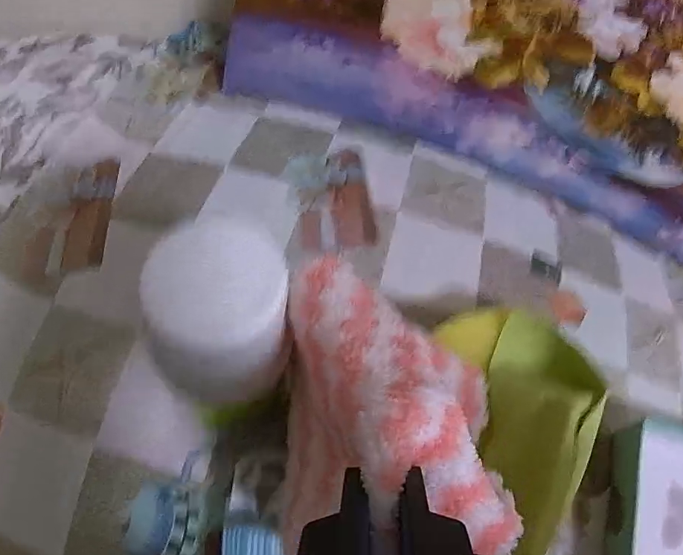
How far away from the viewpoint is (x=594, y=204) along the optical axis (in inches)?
13.75

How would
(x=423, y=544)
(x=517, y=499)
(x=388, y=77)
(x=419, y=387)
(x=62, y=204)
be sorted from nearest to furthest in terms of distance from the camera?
(x=423, y=544)
(x=419, y=387)
(x=517, y=499)
(x=62, y=204)
(x=388, y=77)

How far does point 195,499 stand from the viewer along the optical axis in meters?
0.193

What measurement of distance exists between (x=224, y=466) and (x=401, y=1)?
31.9 cm

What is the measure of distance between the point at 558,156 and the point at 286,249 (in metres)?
0.229

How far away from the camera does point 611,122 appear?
0.300 meters

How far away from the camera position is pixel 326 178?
0.319m

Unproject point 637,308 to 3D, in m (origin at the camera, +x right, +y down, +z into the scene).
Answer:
(0.232, 0.015, 0.305)

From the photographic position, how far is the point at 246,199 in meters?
0.298

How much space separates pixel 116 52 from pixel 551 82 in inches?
15.71

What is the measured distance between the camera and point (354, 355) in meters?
0.128

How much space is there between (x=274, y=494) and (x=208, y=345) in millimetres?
108

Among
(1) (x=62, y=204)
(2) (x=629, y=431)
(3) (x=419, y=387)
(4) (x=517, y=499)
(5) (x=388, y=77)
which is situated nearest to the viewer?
(3) (x=419, y=387)

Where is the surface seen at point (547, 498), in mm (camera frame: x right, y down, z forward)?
(87, 90, 160)

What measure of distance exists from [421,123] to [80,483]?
335 millimetres

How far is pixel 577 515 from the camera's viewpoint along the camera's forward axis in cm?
21.3

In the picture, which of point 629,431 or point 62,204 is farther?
point 62,204

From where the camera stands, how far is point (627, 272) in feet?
1.067

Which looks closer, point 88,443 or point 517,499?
point 517,499

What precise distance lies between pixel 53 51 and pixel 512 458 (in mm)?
559

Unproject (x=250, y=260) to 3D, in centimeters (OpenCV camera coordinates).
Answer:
(-3.0, -0.6, 14.9)

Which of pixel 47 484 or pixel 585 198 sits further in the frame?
pixel 585 198

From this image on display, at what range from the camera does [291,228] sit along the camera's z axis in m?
0.290
